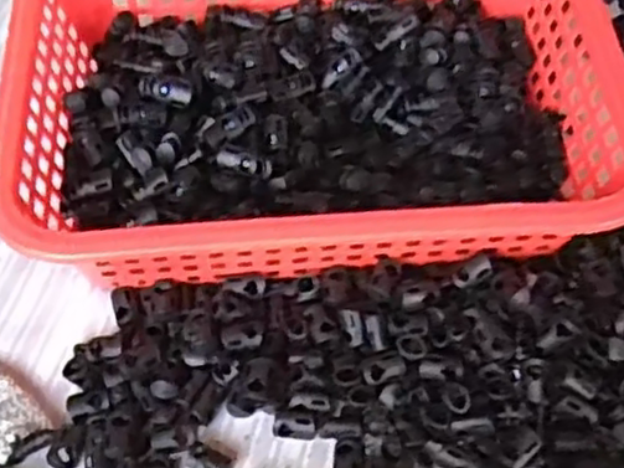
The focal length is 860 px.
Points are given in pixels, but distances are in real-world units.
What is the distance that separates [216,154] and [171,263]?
57 millimetres

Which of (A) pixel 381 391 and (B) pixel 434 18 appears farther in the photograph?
(B) pixel 434 18

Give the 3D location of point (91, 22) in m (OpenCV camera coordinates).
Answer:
(-0.126, -0.120, 0.495)

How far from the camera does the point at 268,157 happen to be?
41.5 centimetres

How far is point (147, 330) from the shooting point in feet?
1.364

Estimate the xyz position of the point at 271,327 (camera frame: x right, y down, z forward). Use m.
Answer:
(-0.020, 0.045, 0.418)

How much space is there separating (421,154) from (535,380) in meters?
0.123

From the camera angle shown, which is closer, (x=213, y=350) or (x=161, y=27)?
(x=213, y=350)

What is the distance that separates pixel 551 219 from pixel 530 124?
74 mm

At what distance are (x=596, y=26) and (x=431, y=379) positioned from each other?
197 mm

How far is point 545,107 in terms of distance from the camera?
1.539 feet

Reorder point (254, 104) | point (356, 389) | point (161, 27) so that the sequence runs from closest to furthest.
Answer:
point (356, 389) → point (254, 104) → point (161, 27)

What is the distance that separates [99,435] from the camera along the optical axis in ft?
1.263

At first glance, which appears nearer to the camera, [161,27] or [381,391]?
[381,391]

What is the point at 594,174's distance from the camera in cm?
41.8

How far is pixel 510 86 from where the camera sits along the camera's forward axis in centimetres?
45.5

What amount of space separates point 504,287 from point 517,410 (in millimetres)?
56

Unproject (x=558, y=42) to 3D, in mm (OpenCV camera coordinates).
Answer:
(131, -101, 463)

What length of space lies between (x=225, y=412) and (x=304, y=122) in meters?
0.150

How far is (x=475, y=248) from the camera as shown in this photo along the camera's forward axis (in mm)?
412

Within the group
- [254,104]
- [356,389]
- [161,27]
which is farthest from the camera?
[161,27]

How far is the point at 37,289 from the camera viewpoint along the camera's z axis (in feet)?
1.430

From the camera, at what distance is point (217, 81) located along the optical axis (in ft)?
1.462
